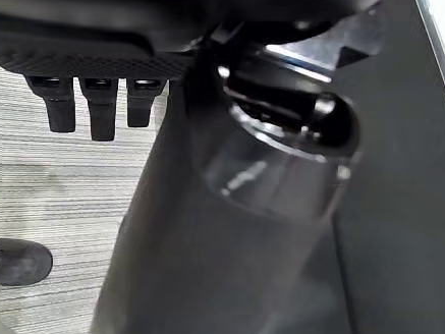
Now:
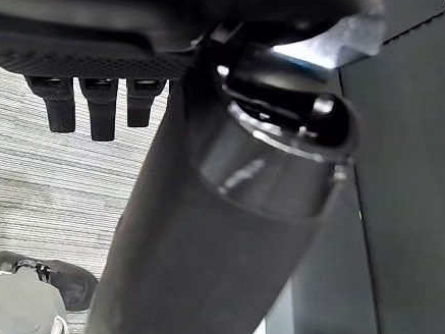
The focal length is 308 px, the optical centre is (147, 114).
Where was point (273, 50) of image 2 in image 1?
moved
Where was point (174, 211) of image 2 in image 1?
on the gripper
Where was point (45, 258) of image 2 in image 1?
[4, 238]
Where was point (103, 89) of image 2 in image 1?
on the gripper
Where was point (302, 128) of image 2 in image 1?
on the gripper
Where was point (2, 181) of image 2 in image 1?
out of view
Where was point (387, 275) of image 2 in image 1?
[350, 201]
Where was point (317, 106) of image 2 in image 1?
on the gripper
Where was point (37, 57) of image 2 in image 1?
on the gripper
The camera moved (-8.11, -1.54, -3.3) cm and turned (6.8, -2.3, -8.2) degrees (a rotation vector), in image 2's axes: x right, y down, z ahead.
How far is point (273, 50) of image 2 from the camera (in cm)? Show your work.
Match in image 1: it moved, so can't triangulate
Estimated depth ≈ 6.9 cm
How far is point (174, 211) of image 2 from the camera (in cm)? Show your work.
Match in image 1: it moves with the camera, so can't triangulate
Estimated depth ≈ 7.5 cm
